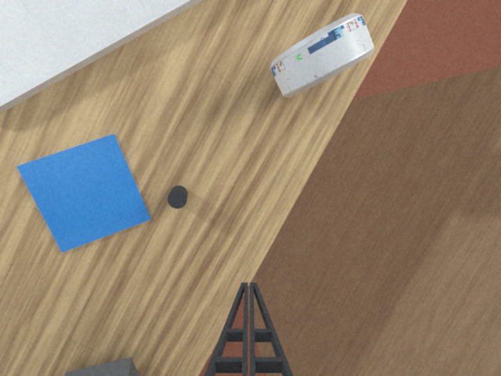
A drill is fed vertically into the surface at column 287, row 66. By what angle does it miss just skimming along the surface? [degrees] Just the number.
27
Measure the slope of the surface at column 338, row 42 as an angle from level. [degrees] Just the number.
3
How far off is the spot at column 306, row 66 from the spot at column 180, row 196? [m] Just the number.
0.156
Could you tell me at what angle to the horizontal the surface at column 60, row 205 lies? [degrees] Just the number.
0
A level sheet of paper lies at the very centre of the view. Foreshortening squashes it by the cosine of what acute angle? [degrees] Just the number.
14
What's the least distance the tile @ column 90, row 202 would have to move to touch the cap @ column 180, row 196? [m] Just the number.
0.026
